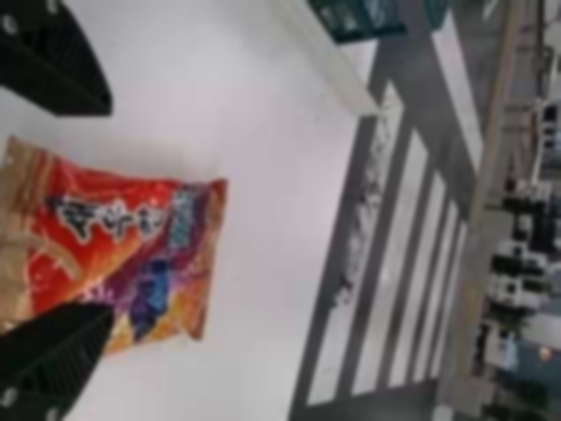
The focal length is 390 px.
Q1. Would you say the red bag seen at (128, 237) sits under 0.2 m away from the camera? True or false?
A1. False.

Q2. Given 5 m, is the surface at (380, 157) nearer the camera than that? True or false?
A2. True.

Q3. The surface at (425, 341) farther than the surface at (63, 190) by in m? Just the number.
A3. 4.56

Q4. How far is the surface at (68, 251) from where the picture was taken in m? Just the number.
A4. 0.24

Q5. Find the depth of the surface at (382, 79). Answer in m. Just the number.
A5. 2.70

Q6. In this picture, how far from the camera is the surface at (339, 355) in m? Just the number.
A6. 2.72

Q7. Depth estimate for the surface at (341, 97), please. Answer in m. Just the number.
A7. 0.66

